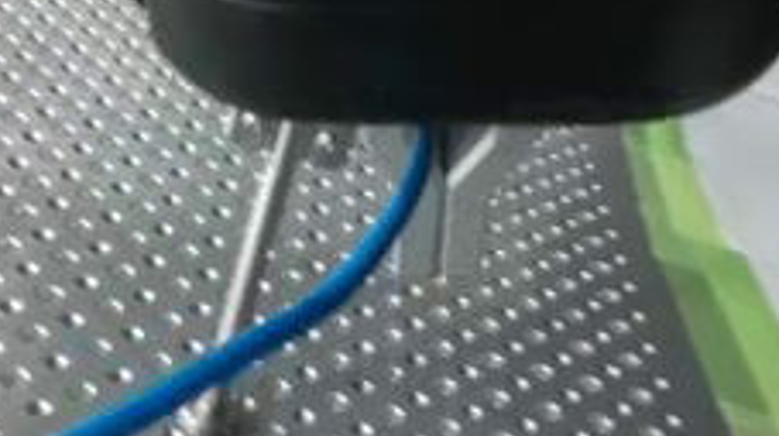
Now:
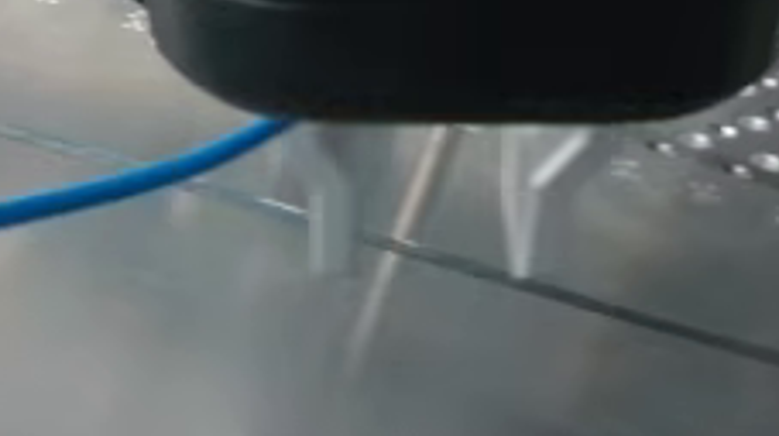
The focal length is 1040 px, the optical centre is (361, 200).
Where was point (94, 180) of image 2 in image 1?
out of view
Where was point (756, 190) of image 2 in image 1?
out of view
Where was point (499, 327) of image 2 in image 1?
out of view
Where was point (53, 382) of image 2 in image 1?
out of view
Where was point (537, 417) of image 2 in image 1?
out of view
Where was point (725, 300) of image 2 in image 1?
out of view
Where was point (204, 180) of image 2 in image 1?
out of view
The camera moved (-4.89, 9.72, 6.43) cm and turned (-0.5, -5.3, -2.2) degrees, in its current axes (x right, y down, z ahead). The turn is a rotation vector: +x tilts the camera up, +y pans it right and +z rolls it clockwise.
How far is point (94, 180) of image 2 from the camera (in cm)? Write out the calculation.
Match in image 1: out of view, so can't triangulate
Depth: about 19.0 cm
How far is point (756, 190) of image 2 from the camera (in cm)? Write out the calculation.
Match in image 1: out of view, so can't triangulate
Depth: about 25.7 cm
